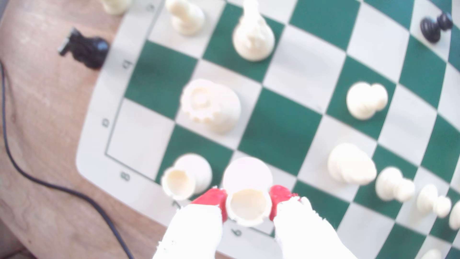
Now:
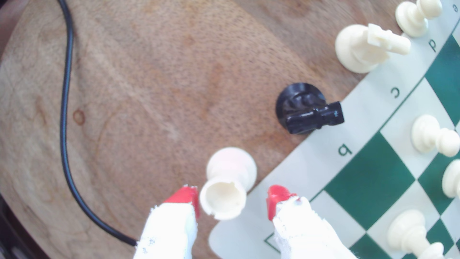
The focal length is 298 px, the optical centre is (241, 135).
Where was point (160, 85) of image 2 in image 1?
[42, 80]
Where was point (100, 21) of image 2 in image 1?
[17, 63]
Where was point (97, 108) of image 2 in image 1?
[20, 109]
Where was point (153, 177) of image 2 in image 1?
[46, 134]
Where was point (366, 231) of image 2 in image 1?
[175, 120]
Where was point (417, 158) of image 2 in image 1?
[195, 44]
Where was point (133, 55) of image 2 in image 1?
[31, 72]
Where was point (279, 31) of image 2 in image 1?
[85, 22]
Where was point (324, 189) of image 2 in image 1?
[127, 97]
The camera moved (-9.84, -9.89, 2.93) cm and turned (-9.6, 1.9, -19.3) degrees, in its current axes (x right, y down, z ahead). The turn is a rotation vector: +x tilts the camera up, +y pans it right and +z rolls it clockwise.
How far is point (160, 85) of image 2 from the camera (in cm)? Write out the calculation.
Same point in image 1: (42, 80)
Lens distortion: too large to triangulate
Estimated depth ~ 12.9 cm
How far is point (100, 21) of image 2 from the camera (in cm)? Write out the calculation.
Same point in image 1: (17, 63)
Lens distortion: too large to triangulate
Estimated depth ~ 12.5 cm
